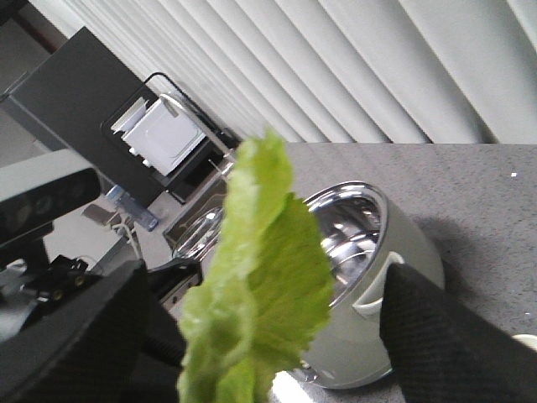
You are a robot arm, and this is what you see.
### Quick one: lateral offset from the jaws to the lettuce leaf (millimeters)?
3 left

